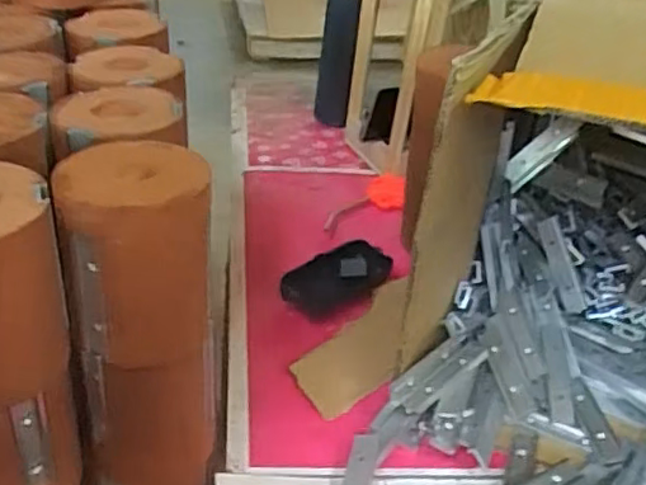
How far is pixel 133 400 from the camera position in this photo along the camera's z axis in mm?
405

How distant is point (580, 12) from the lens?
0.500 metres

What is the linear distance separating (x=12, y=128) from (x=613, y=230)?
50.4cm

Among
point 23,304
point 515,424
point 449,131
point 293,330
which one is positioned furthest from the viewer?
point 293,330

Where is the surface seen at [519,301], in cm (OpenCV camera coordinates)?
(16.4, 4.9, 60.8)

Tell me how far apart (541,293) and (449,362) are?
10.6cm

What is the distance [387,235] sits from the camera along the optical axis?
0.752 m

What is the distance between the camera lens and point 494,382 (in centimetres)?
57.1

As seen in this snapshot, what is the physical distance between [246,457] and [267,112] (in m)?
0.579

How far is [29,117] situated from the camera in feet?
1.356

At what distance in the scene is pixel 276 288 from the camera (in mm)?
645

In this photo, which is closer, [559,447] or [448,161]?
[448,161]

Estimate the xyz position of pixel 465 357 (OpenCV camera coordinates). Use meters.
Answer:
(0.110, 0.089, 0.566)

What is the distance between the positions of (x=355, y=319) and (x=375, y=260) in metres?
0.066

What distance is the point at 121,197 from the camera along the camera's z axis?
0.343 m

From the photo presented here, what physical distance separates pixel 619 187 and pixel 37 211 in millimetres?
531

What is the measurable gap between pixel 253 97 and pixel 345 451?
2.115 feet

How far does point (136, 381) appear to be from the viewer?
0.395 meters

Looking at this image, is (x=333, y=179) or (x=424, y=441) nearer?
(x=424, y=441)

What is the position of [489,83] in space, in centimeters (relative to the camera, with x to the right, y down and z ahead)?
(9.7, -9.3, 42.2)

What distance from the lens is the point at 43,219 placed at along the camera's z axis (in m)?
0.329

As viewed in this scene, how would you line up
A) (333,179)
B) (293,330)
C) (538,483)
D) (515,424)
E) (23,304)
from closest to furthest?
(23,304) < (538,483) < (515,424) < (293,330) < (333,179)

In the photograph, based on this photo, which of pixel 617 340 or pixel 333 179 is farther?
pixel 333 179
